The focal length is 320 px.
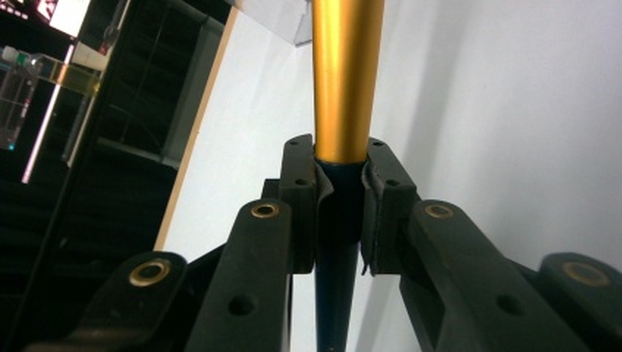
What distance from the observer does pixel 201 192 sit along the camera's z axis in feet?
1.10

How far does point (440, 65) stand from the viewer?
5.95 inches

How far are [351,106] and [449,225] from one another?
3.6cm

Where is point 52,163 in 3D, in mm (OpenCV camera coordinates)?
(-1112, -56, 1355)

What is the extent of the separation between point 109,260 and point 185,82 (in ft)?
3.16

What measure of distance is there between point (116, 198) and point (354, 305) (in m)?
1.68

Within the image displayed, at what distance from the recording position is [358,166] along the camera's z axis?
9.1 centimetres

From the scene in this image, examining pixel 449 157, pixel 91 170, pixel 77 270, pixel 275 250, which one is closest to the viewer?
pixel 275 250

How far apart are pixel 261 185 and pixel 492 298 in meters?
0.21

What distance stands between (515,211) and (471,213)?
0.01 metres

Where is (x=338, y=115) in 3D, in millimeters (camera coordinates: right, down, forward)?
(7, -16, 81)

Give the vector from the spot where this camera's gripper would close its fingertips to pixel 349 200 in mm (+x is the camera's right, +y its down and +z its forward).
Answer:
(1, 5, -22)

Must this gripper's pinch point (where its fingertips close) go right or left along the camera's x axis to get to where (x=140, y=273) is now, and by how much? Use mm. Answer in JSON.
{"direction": "left", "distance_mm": 42}

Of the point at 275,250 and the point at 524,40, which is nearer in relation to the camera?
the point at 275,250

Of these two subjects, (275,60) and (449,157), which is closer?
(449,157)

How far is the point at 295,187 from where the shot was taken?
0.256 feet

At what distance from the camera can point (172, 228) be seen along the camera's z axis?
1.226ft

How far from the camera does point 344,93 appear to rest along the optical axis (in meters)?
0.08

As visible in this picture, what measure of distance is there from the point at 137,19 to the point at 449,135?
1.18 metres

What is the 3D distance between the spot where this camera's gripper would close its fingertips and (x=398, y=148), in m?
0.06

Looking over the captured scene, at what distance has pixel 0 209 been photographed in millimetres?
1301

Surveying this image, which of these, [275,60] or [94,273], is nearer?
[275,60]

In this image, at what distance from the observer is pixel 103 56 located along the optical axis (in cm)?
114.3

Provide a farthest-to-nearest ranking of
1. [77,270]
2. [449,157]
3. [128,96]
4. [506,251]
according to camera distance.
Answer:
1. [128,96]
2. [77,270]
3. [449,157]
4. [506,251]

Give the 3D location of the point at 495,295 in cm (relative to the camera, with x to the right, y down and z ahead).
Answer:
(2.9, 1.9, 5.0)

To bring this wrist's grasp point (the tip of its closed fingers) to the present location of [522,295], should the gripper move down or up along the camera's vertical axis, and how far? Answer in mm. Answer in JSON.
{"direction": "down", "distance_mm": 17}

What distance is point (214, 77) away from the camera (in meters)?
0.47
